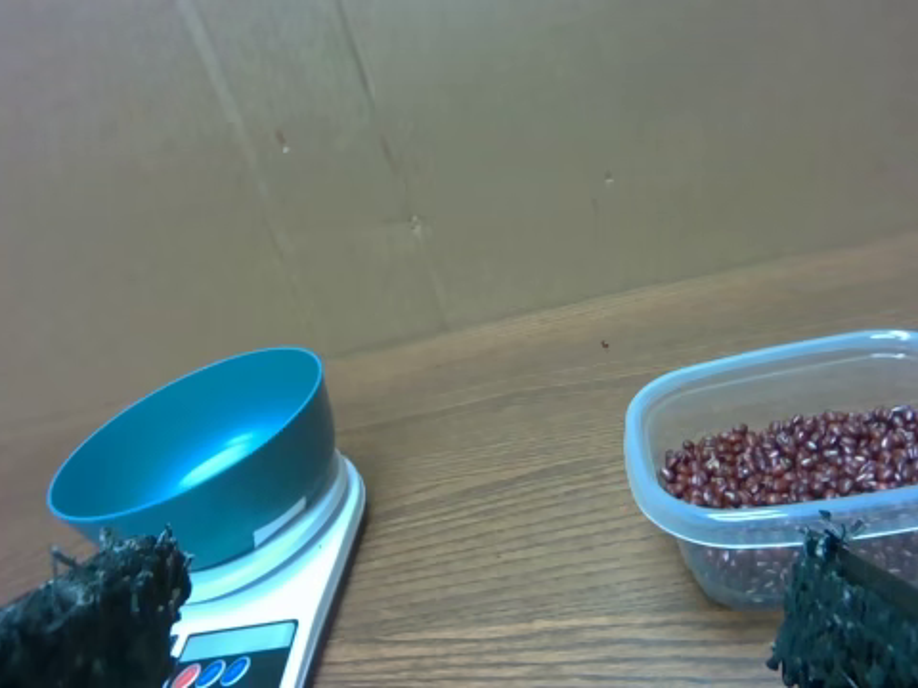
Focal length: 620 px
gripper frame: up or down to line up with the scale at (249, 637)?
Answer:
You'd move down.
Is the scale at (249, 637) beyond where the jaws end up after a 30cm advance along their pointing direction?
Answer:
no
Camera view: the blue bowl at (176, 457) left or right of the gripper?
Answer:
That's left.
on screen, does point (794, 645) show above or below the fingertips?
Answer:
Point (794, 645) appears below the fingertips in the picture.
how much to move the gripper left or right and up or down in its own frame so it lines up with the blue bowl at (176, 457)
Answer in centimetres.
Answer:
You'd move 22.5cm left and 18.5cm down.
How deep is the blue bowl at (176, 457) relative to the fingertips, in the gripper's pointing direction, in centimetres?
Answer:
Around 29.0cm forward.
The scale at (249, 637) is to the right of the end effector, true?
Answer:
no
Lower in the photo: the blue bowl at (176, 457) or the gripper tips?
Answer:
In the photo, the gripper tips appear lower than the blue bowl at (176, 457).
